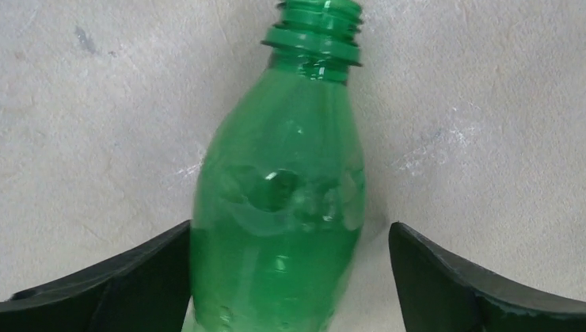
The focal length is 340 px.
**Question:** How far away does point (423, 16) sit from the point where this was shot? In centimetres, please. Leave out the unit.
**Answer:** 12.7

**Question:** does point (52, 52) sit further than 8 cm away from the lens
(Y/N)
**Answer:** Y.

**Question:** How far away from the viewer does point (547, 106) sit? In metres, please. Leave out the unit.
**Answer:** 0.135

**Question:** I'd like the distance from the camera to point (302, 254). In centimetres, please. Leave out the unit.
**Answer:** 11.1

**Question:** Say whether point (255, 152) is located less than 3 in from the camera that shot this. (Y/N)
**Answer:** N.

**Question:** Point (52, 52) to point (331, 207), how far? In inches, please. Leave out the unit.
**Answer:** 5.0

